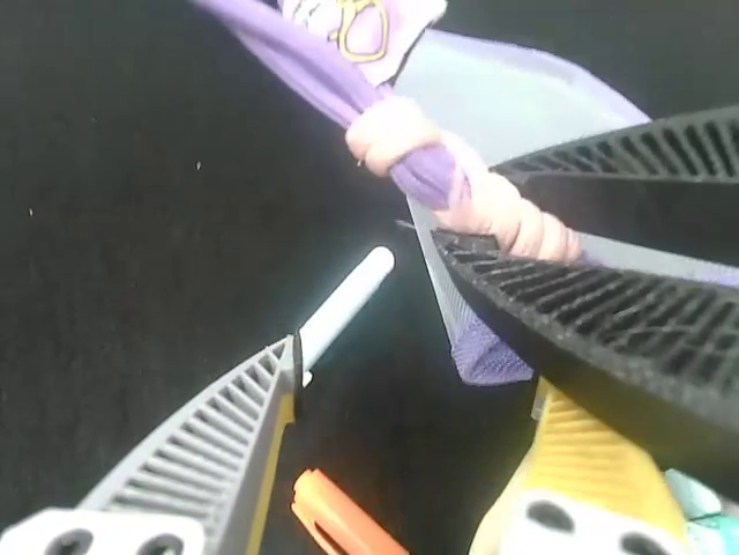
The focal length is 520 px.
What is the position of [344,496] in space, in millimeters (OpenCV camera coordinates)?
(-4, 73, 171)

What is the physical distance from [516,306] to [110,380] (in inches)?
6.60

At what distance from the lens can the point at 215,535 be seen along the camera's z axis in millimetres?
73

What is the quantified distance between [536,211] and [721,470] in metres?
0.062

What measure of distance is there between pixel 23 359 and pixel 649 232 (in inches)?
8.75

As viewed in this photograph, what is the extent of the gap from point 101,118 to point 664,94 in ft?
1.119

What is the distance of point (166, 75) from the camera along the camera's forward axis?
32.7cm

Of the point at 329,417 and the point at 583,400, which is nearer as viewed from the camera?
the point at 583,400

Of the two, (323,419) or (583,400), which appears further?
(323,419)

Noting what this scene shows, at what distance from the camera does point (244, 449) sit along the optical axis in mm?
91

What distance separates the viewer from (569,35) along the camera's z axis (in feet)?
1.212

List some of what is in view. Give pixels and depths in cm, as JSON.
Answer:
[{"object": "white pen", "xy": [343, 303], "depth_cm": 22.0}, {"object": "pink wrap", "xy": [462, 191], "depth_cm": 11.5}, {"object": "orange pen", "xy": [336, 526], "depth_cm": 16.3}]

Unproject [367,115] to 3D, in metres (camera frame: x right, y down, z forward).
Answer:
(0.002, -0.034, 0.115)

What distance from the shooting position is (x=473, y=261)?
0.115 m

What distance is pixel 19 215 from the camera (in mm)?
256

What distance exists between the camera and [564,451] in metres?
0.095

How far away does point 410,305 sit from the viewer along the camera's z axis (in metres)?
0.227
